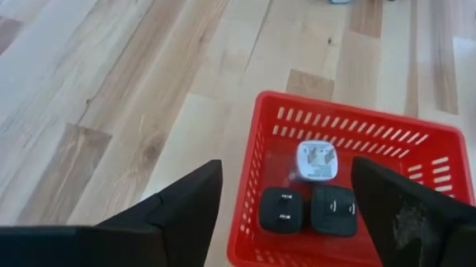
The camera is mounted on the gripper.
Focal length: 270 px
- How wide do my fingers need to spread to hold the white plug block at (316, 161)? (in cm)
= 3.1
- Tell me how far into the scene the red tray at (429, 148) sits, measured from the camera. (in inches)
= 8.2
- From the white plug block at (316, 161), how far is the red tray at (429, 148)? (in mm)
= 93
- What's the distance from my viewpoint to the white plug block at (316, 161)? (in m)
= 0.194
